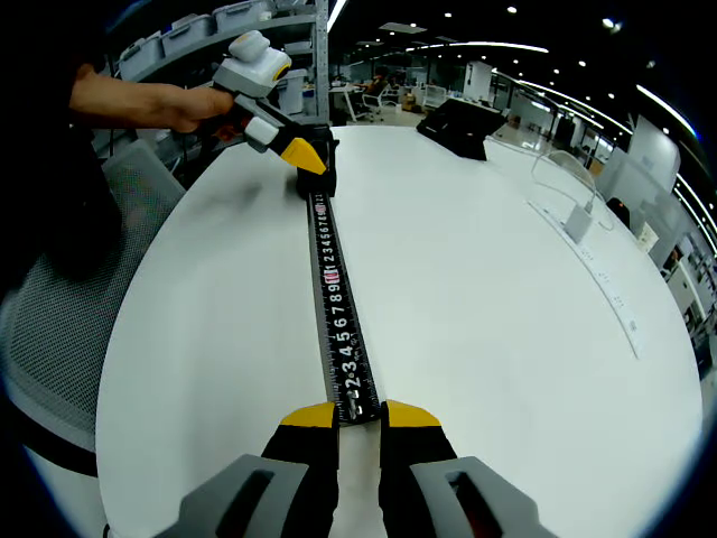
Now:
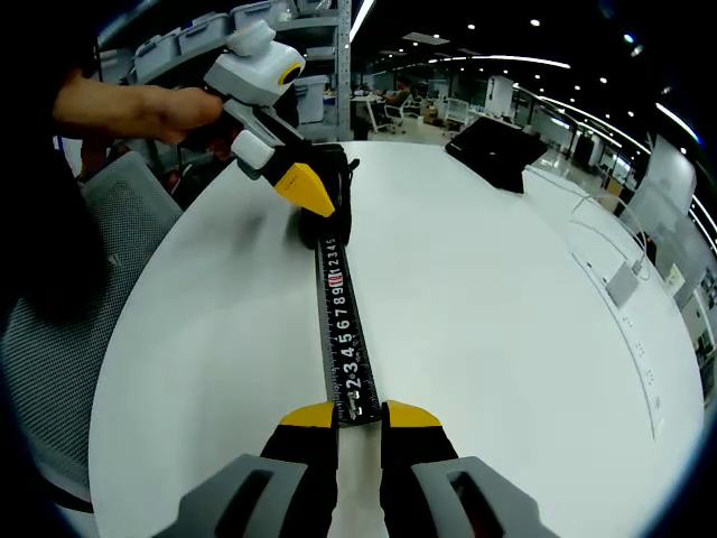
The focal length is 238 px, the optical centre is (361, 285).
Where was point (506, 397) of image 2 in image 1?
[469, 292]
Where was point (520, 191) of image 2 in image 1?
[483, 158]
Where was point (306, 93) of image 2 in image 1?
[286, 87]
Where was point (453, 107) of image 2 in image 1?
[430, 93]
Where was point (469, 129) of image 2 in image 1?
[438, 110]
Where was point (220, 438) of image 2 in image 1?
[233, 335]
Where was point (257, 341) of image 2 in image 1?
[265, 262]
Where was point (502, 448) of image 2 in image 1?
[472, 330]
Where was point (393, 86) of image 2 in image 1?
[371, 76]
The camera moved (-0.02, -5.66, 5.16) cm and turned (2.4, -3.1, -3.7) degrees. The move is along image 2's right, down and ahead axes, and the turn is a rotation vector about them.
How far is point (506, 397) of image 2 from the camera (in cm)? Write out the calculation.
Match in image 1: (469, 292)
Lens distortion: too large to triangulate
Estimated depth ≈ 12.6 cm
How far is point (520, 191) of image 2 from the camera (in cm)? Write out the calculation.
Match in image 1: (483, 158)
Lens distortion: too large to triangulate
Estimated depth ≈ 35.7 cm
